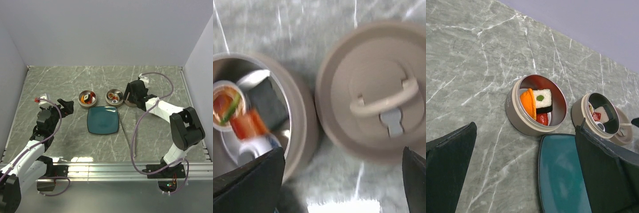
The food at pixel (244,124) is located 10.2 cm from the end effector's fingertips.
